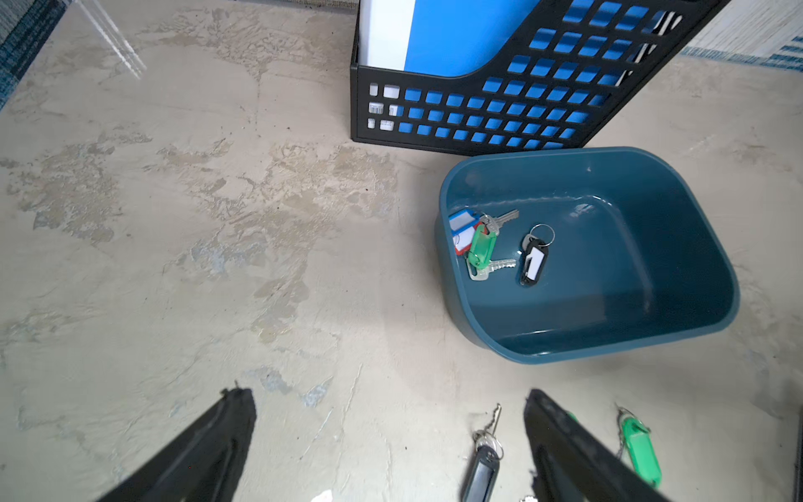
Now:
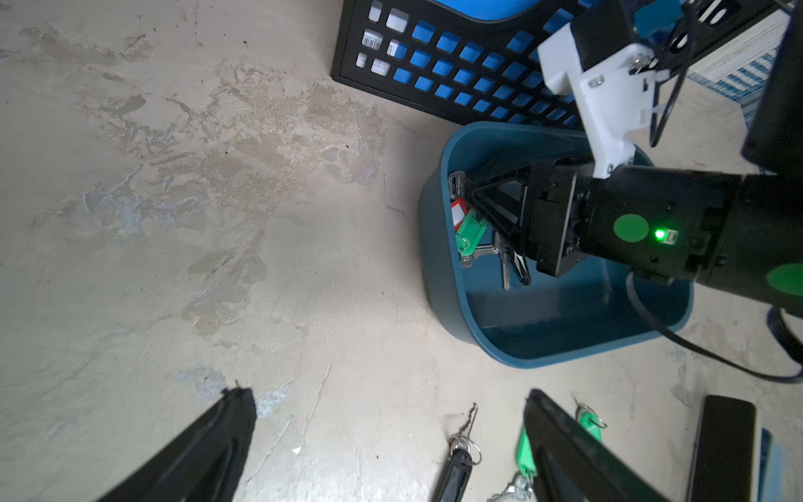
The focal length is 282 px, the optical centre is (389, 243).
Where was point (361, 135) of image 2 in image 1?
[378, 179]
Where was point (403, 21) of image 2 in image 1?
[396, 90]
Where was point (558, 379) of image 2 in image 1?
[591, 383]
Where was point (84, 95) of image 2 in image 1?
[190, 184]
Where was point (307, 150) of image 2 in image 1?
[335, 197]
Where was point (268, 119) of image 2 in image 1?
[306, 179]
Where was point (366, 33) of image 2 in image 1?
[371, 104]
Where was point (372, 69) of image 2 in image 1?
[381, 127]
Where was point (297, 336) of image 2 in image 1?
[333, 343]
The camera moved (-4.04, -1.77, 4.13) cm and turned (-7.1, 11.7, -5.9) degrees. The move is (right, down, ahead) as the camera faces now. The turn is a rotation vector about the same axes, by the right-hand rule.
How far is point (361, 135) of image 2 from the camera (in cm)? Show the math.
In image 1: (378, 179)
Lens distortion: small
Corrected for the turn = (378, 179) rotated by (7.1, -11.7, 5.9) degrees = (327, 135)
Parallax in x = 327 - 361 = -34 px
Pixels from centre = 327 - 389 = -62 px
Depth = (focal length × move right - pixels from centre × move ahead) / parallax = (282 × (-4.04) - (-62) × 4.13) / (-34) = (-1139.28 - (-256.06)) / (-34) = -883.22 / (-34) = 26.0 cm
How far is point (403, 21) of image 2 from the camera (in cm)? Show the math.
In image 1: (396, 90)
Lens distortion: small, but non-square pixels can throw off triangulation
Depth by eye ≈ 20.1 cm
